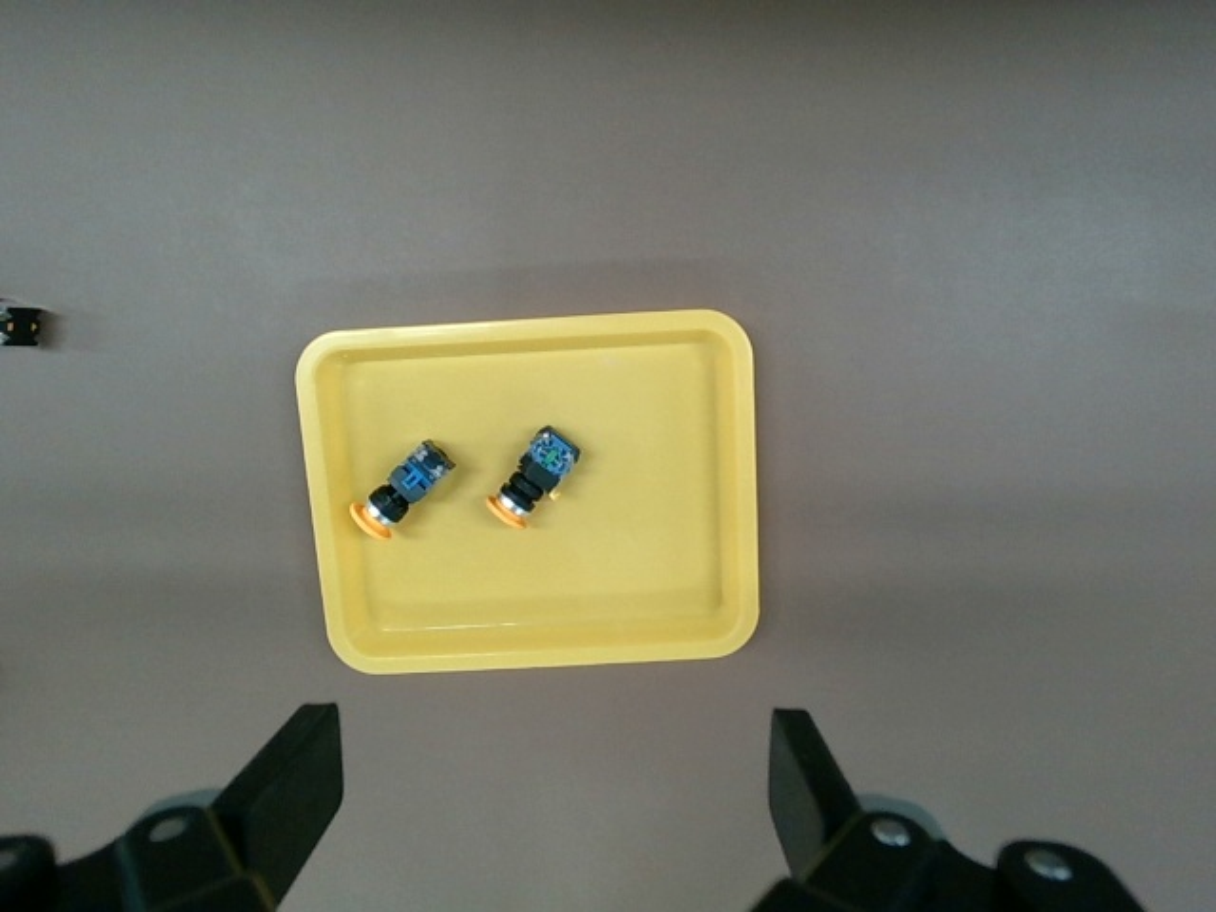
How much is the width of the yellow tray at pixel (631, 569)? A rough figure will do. approx. 33 cm
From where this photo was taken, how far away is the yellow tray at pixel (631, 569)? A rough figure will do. approx. 58 cm
